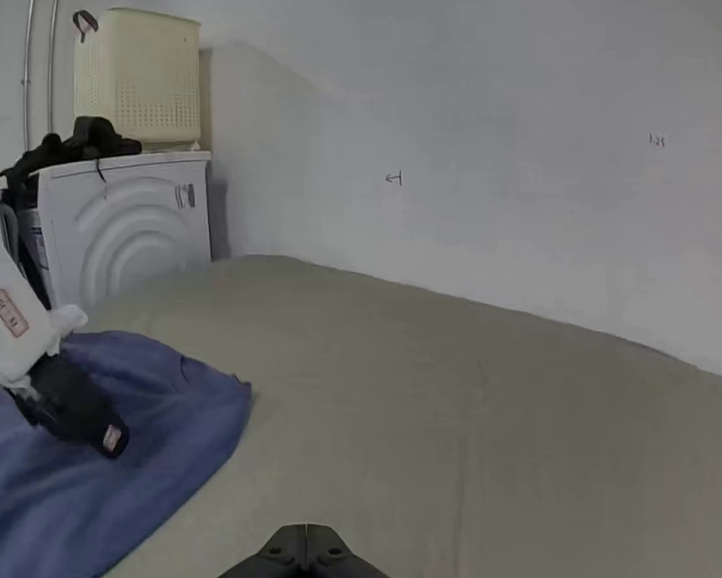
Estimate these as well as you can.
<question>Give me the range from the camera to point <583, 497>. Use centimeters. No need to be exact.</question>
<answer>Approx. 28 centimeters</answer>
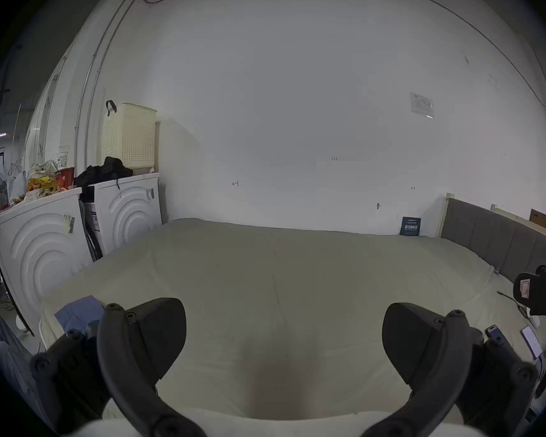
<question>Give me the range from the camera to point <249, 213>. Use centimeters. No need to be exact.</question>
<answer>Approx. 124 centimeters</answer>
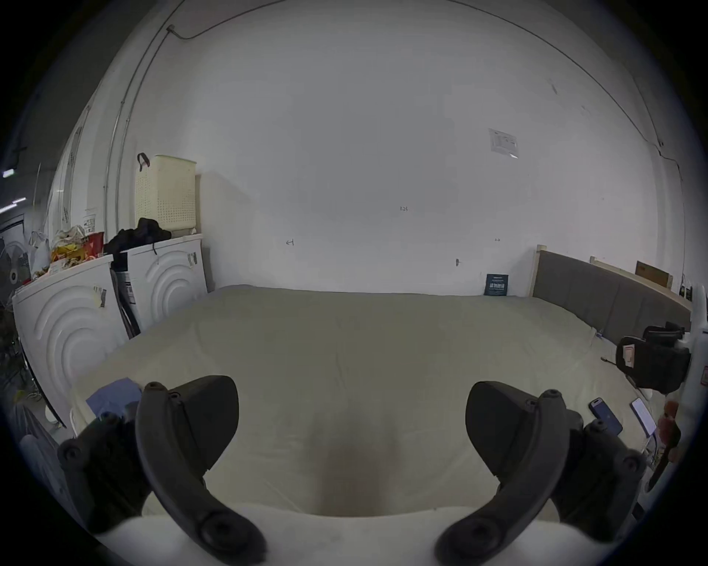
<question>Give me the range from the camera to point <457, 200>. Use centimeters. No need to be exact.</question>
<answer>Approx. 103 centimeters</answer>
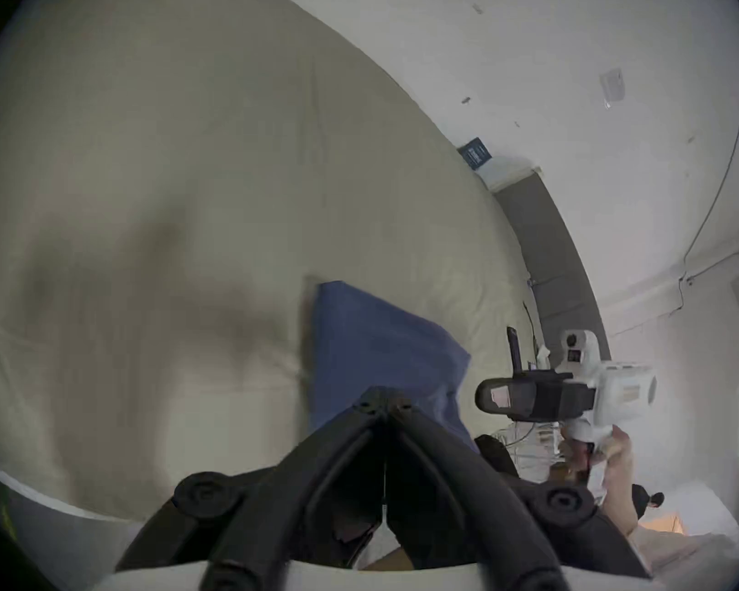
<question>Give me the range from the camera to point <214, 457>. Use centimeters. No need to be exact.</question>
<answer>Approx. 13 centimeters</answer>
